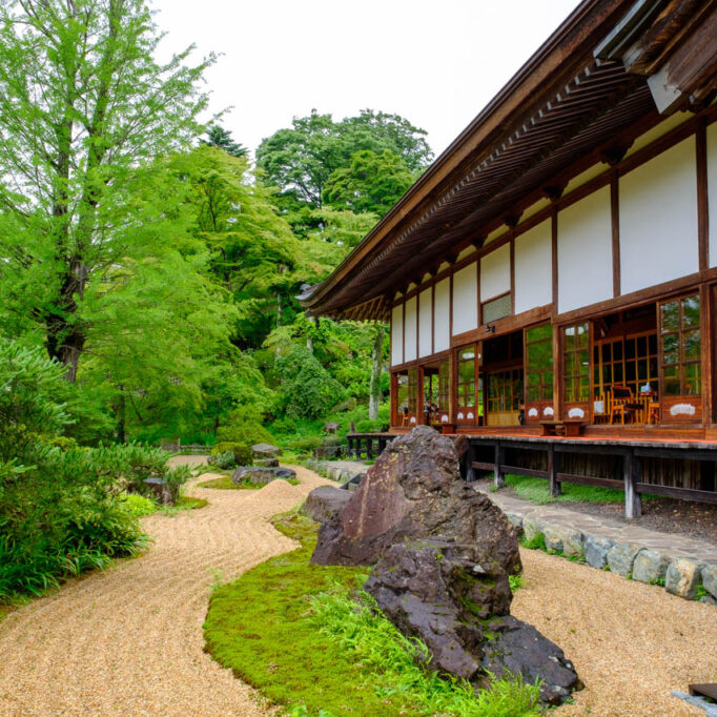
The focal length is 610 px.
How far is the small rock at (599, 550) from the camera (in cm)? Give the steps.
Endpoints: (600, 537), (593, 567)
Physical size ≈ 30.5 cm
Size in pixels = sqrt((600 - 593)^2 + (567 - 537)^2) = 31 px
Depth = focal length * physical size / size in pixels = 610 * 30.5 / 31 = 600.2 cm
